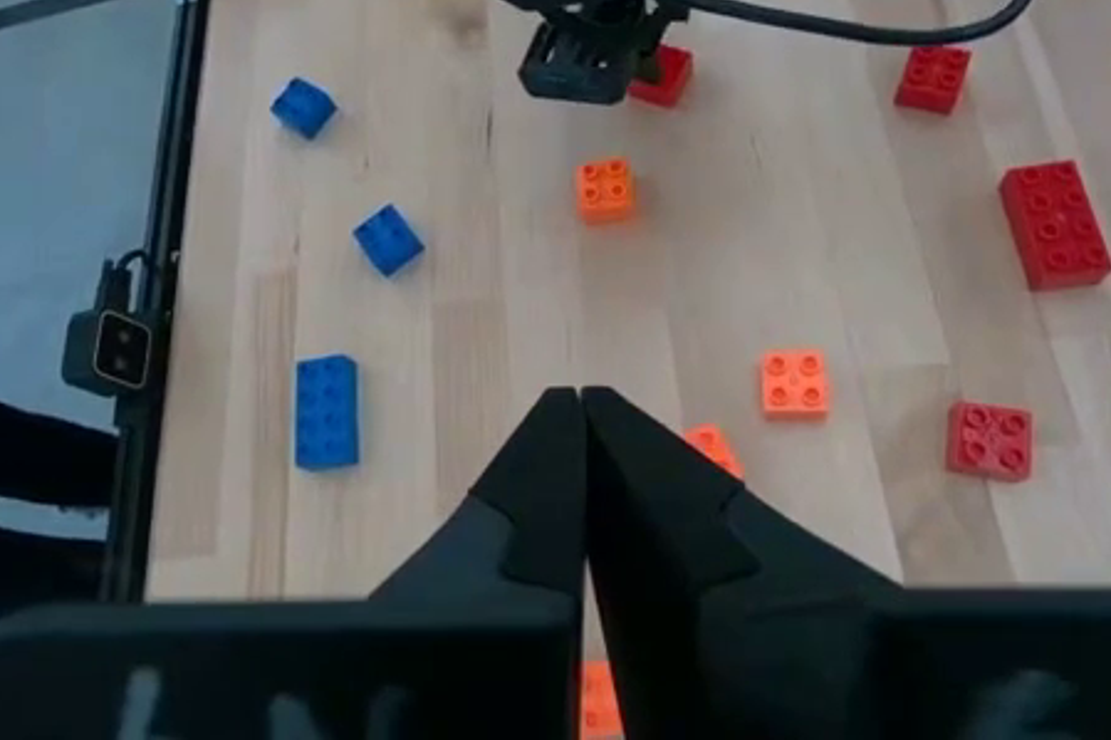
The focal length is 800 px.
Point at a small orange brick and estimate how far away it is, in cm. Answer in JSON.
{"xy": [602, 179], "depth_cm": 48.8}
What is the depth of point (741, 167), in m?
0.49
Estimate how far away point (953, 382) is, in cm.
41.2
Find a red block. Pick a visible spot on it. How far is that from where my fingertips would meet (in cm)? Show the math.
Where the fingertips would meet: at (583, 428), depth ≈ 10.9 cm
Red block: at (1060, 243), depth ≈ 40.6 cm
Ahead = object depth − fingertip depth = 40.6 − 10.9 = 29.7 cm
Right of the fingertips ≈ 27.4 cm
Down from the fingertips ≈ -4.3 cm
Total distance = √(ahead² + right² + down²) = √(29.7² + 27.4² + (-4.3)²) = 40.6 cm
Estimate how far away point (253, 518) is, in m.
0.48
